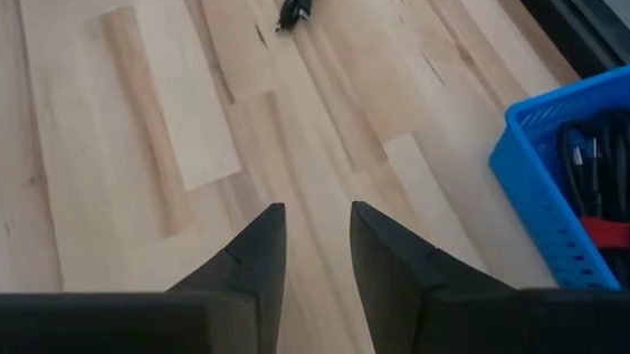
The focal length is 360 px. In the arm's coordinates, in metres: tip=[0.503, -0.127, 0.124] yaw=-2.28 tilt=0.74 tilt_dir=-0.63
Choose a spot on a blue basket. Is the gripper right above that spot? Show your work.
Blue basket: pixel (557, 164)
Where the gripper would land: (318, 259)
Offset right in the picture ≈ 0.155 m
Offset up in the picture ≈ 0.056 m
Picture right, in the arm's axes = (cos(yaw), sin(yaw)) = (cos(-2.28), sin(-2.28)) = (-0.651, -0.759)
Picture up, in the arm's axes = (-sin(yaw), cos(yaw)) = (0.759, -0.651)
Move = offset right * picture right + offset up * picture up = 0.155 * (-0.651, -0.759) + 0.056 * (0.759, -0.651) = (-0.058, -0.154) m
Goal = tip + move = (0.503, -0.127) + (-0.058, -0.154) = (0.445, -0.281) m
Length of the move = sqrt((-0.058)^2 + (-0.154)^2) = 0.165 m
Lined up (within 0.02 m)? 0.165 >= 0.02, so no
